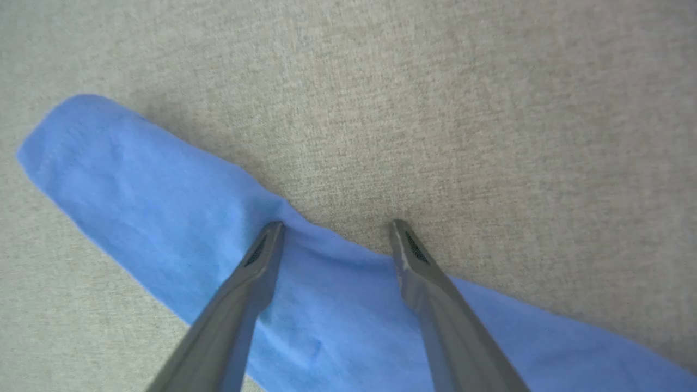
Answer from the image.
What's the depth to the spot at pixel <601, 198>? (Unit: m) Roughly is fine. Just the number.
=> 0.08
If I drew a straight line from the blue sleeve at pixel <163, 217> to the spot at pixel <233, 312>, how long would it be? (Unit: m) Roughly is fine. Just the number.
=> 0.06
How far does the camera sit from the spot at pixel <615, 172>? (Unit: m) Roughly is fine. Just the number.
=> 0.08
